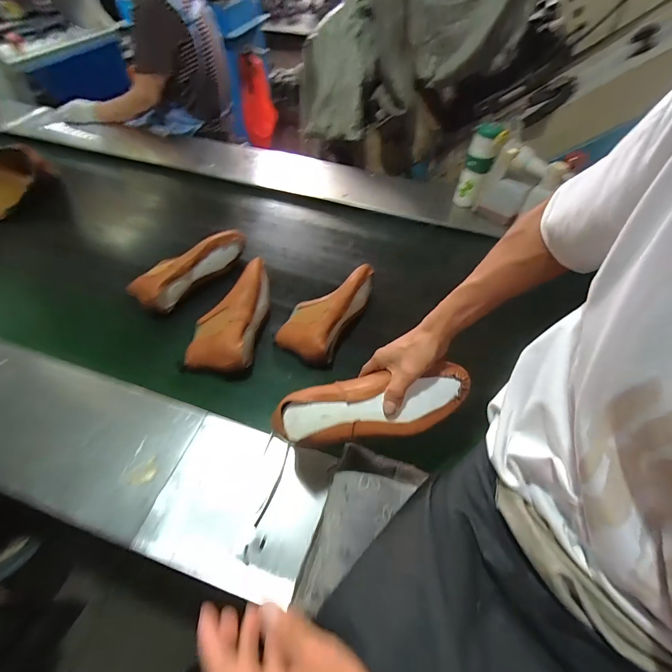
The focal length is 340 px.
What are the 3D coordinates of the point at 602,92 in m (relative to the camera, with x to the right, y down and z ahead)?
(0.710, -0.650, 0.897)

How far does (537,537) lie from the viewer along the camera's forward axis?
29.9cm

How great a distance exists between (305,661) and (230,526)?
1.076 feet

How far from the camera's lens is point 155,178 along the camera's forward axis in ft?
3.945

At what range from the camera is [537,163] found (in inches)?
35.43

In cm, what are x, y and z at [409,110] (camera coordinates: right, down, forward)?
(25.3, -77.7, 116.1)

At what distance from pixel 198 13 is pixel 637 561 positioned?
71.79 inches

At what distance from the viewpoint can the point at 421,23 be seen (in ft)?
3.334

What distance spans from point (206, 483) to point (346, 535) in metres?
0.259

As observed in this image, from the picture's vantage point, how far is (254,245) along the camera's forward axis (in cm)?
91.5

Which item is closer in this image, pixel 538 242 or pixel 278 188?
pixel 538 242

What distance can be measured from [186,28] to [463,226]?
1.171 meters

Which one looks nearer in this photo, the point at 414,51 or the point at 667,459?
the point at 667,459

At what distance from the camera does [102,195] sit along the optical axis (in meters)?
1.211

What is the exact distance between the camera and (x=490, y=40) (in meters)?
1.031

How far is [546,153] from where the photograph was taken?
3.412 ft

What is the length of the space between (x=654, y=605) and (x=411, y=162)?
1.433 meters

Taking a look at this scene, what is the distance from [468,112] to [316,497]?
1356 mm

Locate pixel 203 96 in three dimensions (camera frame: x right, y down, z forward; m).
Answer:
(-0.539, -0.974, 1.366)

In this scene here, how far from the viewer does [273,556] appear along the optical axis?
1.630 ft

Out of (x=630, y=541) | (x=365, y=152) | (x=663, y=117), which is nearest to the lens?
(x=663, y=117)

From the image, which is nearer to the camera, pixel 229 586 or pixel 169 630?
pixel 229 586

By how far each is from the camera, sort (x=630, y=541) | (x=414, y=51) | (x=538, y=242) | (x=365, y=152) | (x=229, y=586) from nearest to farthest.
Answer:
1. (x=630, y=541)
2. (x=538, y=242)
3. (x=229, y=586)
4. (x=414, y=51)
5. (x=365, y=152)
